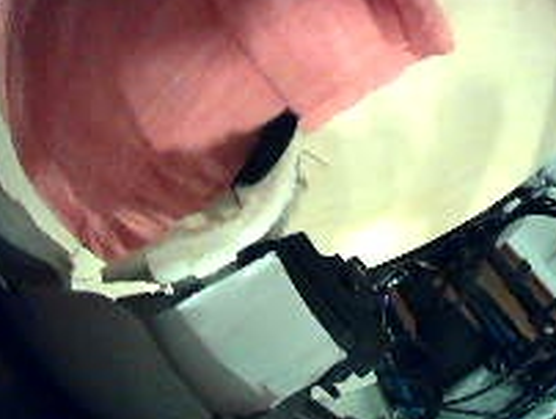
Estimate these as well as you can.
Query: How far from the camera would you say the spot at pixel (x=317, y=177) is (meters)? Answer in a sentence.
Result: The spot at pixel (x=317, y=177) is at a depth of 0.072 m.
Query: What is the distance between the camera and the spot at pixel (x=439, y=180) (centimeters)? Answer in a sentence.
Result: The distance from the camera to the spot at pixel (x=439, y=180) is 8.2 cm.
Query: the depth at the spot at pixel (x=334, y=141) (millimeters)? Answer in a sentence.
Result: Measured from the camera, the spot at pixel (x=334, y=141) is 62 mm away.
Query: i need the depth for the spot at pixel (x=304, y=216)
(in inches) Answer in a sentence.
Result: Relative to the camera, the spot at pixel (x=304, y=216) sits at a depth of 3.4 in.
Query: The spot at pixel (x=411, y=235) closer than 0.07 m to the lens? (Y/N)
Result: N
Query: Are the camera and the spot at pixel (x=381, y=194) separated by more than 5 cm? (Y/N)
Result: Y
